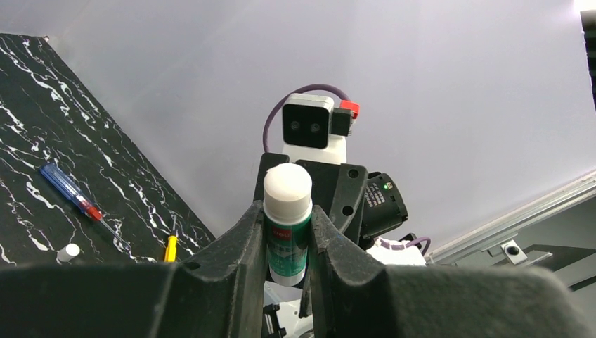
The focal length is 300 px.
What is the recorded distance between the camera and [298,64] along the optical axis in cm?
68.8

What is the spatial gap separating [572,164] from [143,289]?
0.994 meters

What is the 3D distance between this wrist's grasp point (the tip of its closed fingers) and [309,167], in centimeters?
10.5

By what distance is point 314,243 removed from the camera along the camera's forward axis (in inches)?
4.25

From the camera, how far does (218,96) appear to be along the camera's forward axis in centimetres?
72.6

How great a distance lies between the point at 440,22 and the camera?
24.73 inches

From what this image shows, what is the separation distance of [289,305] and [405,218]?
1.172 ft

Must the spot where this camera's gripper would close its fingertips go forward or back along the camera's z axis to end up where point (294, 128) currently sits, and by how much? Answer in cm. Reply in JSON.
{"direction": "forward", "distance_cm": 11.2}

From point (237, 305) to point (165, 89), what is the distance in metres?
0.755

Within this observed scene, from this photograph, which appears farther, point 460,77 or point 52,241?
point 460,77

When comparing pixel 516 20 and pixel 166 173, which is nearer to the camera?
pixel 516 20

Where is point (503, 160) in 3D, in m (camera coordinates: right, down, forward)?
(0.517, -0.029, 0.737)

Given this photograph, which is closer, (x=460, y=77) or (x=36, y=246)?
(x=36, y=246)

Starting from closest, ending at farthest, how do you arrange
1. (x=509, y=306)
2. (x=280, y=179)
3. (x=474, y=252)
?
(x=509, y=306) → (x=280, y=179) → (x=474, y=252)

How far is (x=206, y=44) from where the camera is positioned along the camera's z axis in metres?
0.690

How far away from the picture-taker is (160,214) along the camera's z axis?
684 mm

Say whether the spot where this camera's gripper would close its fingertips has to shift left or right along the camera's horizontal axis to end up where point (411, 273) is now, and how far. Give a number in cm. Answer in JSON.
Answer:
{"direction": "right", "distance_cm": 1.6}

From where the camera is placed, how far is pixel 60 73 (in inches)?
25.59

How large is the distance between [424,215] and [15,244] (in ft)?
2.701

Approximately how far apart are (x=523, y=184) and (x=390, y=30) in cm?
51.6

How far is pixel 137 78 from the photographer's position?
72.4 cm

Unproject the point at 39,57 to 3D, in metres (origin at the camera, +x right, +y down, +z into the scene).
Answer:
(-0.526, -0.238, 0.625)

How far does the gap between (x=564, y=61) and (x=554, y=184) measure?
0.980ft

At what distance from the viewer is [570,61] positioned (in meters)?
0.646

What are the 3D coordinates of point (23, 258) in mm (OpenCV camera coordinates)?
(-362, 116, 404)

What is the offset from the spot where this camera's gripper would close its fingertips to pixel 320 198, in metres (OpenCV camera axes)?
(0.024, 0.003, 0.090)

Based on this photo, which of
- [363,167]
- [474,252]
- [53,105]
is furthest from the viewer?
[474,252]
